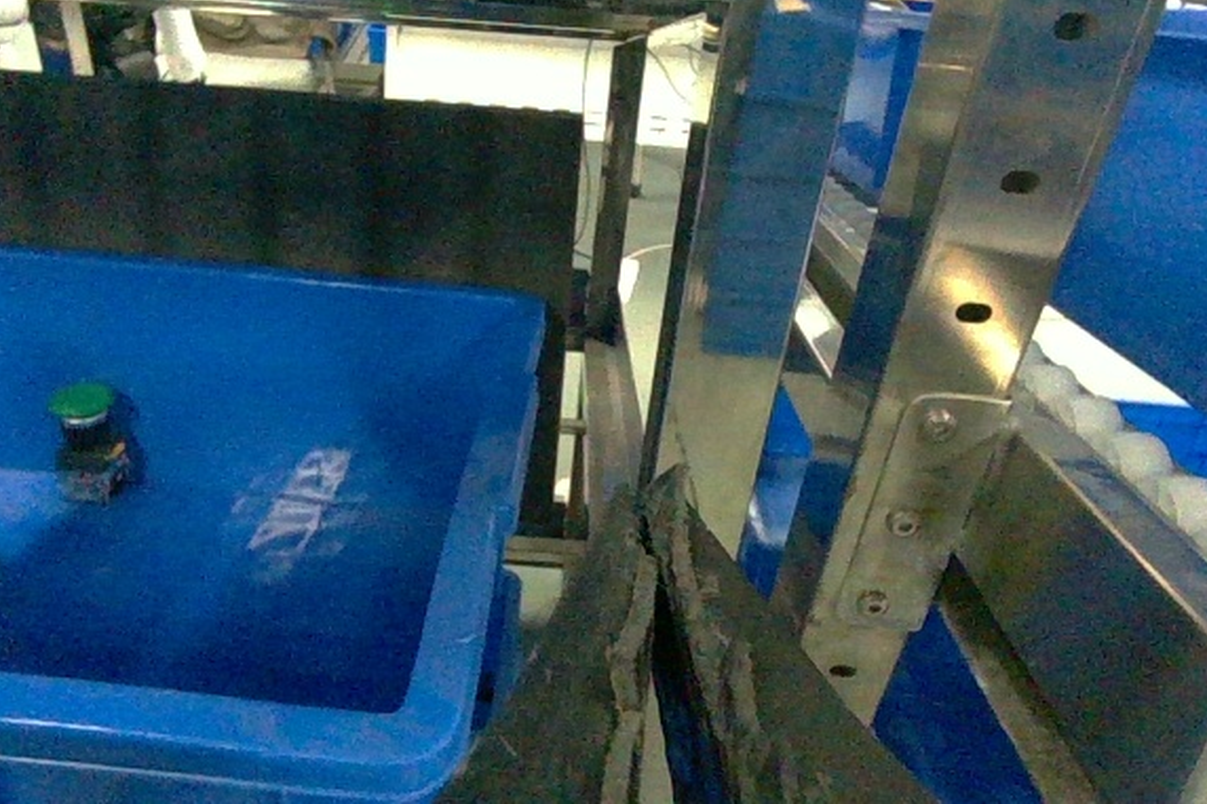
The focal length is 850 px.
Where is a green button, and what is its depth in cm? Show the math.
Pixel: (85, 402)
Edges: (49, 403), (112, 403)
Span in the image = 112 - 49 = 63 px
Physical span: about 3.9 cm
Depth = focal length * physical span / span in the image = 850 * 3.9 / 63 = 52.6 cm
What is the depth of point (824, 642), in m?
0.382
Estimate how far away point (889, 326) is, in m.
0.310
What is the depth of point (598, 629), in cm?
7.4
